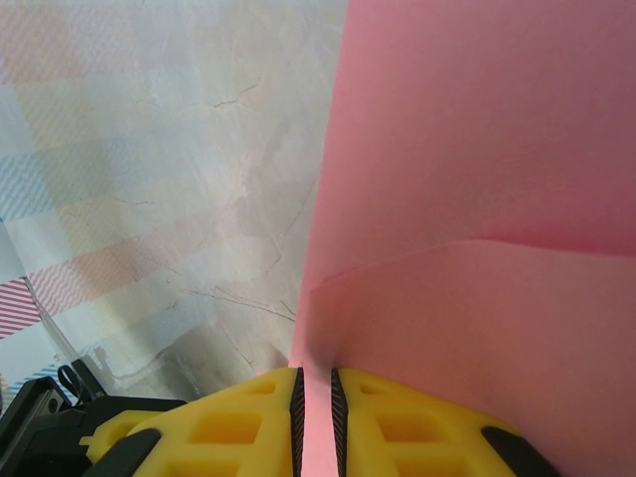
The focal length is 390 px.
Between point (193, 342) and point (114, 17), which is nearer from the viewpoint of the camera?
point (114, 17)

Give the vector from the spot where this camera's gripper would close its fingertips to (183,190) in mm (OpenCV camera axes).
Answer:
(-39, -50, 21)

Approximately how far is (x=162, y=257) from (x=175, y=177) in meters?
0.04

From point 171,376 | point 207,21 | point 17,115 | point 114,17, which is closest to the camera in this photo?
point 207,21

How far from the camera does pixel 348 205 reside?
0.233 feet

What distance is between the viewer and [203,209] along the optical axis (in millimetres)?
110

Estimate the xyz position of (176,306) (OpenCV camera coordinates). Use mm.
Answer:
(-55, 27, 155)

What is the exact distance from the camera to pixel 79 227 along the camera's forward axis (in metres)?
0.22

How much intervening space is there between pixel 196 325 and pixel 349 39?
119 millimetres

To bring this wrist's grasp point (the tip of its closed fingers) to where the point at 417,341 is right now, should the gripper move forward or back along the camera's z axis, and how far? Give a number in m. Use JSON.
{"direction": "back", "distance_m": 0.022}

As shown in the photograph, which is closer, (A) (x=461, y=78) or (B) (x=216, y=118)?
(A) (x=461, y=78)

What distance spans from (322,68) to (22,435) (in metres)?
0.17

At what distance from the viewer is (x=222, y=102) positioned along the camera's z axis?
0.282 ft

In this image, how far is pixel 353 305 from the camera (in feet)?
0.26

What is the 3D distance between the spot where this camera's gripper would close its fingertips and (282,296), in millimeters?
23

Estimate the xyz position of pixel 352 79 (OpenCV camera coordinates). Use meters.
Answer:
(0.006, -0.025, 0.061)

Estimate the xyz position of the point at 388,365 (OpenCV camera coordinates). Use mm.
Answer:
(15, 25, 79)

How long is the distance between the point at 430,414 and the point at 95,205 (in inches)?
6.82

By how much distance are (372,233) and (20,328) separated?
2.332 ft

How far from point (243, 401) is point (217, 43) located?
71mm

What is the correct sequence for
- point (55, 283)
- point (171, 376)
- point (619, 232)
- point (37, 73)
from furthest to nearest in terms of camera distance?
point (55, 283), point (171, 376), point (37, 73), point (619, 232)

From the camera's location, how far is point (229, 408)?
0.07 m

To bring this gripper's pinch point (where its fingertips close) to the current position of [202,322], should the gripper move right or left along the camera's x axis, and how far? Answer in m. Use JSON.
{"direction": "left", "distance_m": 0.042}

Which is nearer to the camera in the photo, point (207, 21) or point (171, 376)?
point (207, 21)

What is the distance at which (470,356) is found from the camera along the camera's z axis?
0.06 meters

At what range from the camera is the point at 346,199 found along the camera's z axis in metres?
0.07

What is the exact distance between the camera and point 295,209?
0.08 meters
